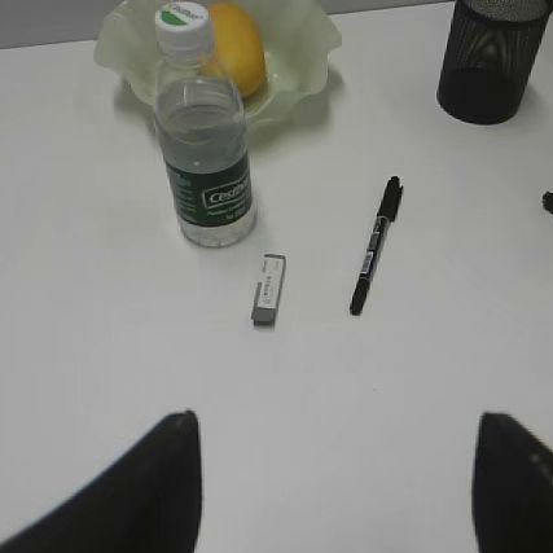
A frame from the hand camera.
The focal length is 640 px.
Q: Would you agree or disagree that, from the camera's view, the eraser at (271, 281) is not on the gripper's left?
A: Disagree
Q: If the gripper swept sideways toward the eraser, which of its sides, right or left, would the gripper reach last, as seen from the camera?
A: Left
